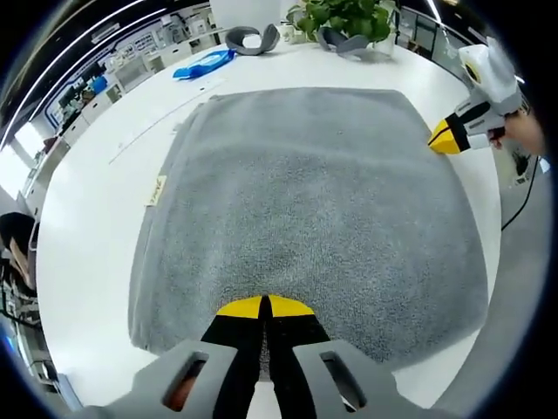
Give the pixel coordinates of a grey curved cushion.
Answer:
[253, 37]

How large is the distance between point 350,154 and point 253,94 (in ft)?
0.600

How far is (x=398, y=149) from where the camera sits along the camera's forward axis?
0.165m

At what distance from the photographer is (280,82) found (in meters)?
0.272

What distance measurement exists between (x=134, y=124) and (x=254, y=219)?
380 mm

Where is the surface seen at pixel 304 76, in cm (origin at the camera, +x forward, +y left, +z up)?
(28.1, -6.1, 26.1)

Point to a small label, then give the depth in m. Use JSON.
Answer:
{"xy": [157, 190], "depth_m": 0.179}

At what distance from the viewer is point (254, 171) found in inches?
6.50

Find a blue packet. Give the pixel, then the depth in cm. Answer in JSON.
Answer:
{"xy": [202, 64], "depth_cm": 34.6}

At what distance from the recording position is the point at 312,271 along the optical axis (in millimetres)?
121

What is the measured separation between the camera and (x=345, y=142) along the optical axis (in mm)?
173

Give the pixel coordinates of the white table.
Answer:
(87, 202)

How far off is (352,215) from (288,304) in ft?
0.280

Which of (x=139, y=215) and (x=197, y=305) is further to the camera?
(x=139, y=215)

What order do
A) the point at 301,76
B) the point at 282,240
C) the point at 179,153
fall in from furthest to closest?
1. the point at 301,76
2. the point at 179,153
3. the point at 282,240

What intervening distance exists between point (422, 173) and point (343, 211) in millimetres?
114

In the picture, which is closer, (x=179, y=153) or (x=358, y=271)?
(x=358, y=271)

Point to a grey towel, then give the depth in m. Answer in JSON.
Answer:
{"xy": [305, 184], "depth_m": 0.153}

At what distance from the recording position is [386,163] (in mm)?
156

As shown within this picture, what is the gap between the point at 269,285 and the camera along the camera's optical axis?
0.120 m

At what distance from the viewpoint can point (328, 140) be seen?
0.175 meters

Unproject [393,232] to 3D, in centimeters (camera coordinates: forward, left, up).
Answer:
(12.6, -9.7, -1.6)
